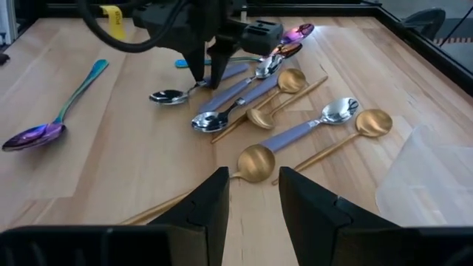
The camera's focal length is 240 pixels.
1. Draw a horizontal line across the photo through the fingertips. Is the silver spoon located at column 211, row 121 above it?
yes
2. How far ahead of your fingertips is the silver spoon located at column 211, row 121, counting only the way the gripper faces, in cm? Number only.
16.9
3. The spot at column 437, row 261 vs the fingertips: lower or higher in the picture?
lower
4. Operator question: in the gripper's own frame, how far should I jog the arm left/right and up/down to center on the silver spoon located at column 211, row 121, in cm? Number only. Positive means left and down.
(3.9, 2.8)
